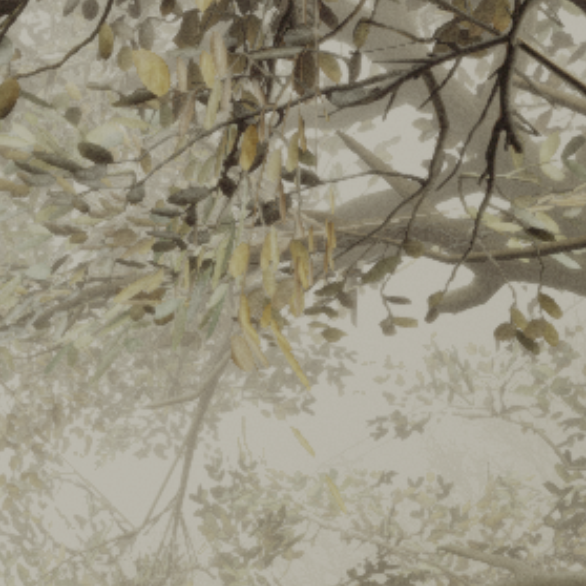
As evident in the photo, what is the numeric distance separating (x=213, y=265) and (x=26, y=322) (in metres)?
2.23

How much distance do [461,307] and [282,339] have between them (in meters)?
3.32

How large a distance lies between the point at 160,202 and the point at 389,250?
340cm

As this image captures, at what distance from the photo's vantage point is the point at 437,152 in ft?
7.50

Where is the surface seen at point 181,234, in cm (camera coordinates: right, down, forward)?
(-47, -22, 276)

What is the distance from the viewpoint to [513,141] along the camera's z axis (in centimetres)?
221

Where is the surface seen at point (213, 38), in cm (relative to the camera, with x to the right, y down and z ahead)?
(-15, -42, 125)

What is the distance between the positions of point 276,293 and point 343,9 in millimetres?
4277

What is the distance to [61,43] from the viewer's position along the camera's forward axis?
409 inches

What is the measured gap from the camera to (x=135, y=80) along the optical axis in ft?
23.5

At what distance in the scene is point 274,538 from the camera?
6.76 metres

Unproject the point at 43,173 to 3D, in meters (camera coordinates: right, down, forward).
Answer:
(-0.88, -0.41, 2.32)

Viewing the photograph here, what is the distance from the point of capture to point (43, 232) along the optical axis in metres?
3.37

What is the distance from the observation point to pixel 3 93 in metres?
1.74

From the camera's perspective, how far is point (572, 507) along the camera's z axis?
8.21 m

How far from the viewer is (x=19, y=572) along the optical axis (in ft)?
20.2
